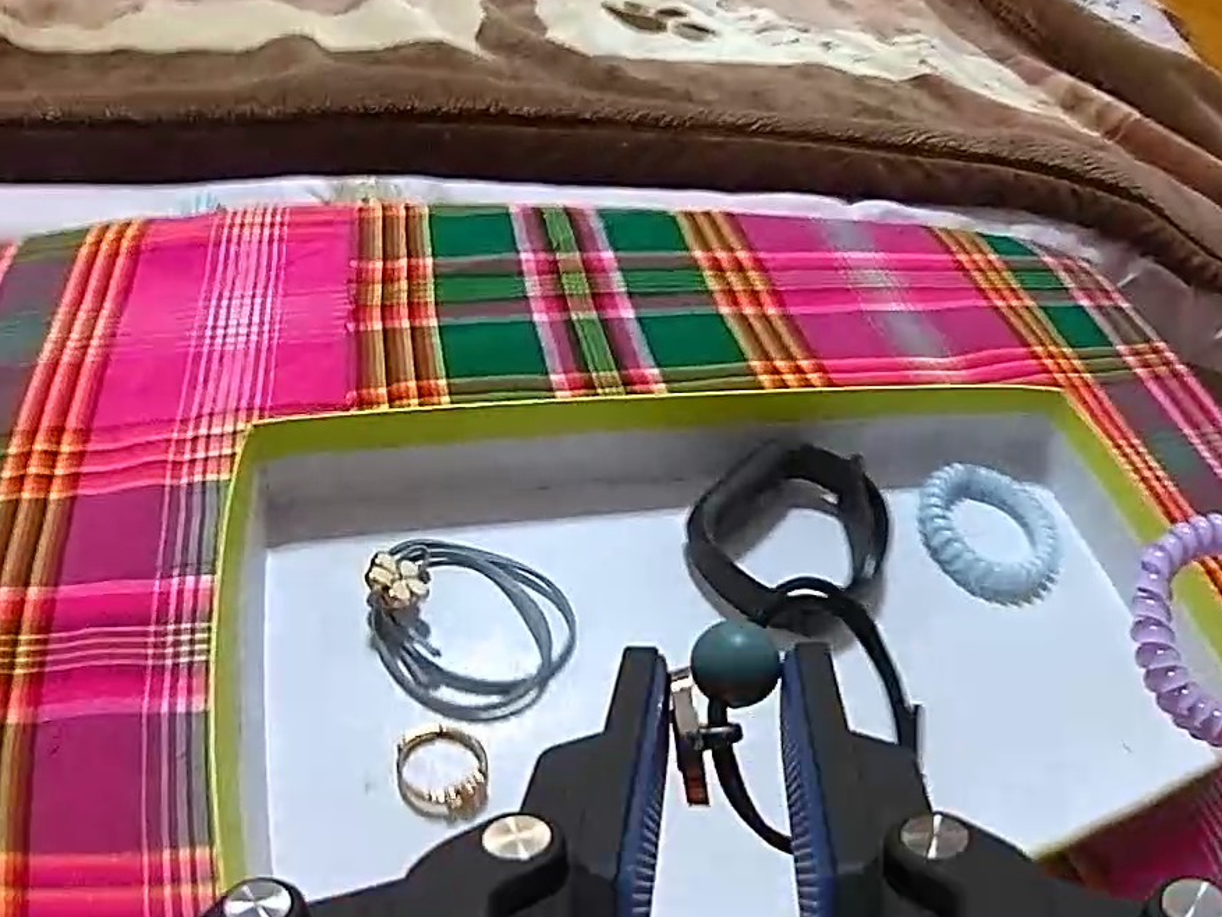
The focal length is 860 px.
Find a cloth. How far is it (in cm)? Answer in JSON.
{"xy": [24, 526], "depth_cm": 19.2}
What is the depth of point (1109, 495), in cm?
28.4
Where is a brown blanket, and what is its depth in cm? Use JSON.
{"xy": [768, 80], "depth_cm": 69.3}
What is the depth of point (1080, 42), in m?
1.02
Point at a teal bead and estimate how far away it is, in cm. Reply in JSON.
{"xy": [736, 664], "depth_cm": 12.1}
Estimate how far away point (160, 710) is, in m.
0.17
